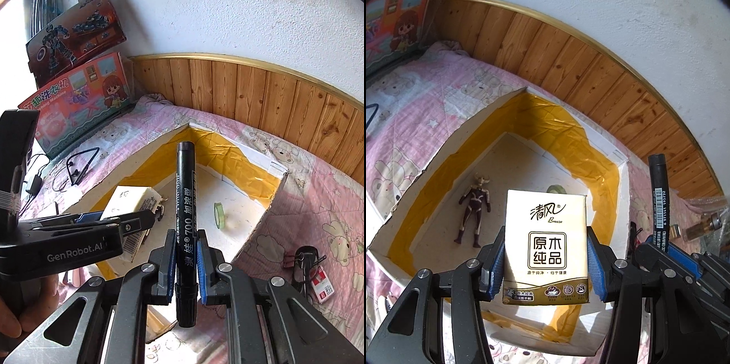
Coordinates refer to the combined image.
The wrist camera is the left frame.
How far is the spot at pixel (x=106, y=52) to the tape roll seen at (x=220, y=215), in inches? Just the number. 30
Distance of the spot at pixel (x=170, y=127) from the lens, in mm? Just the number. 556
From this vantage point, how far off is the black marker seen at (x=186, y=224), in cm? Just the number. 11
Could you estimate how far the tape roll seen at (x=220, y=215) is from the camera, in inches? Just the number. 11
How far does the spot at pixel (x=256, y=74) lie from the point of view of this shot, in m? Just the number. 0.39
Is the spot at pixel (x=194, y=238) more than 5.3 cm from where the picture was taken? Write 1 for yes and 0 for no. 1
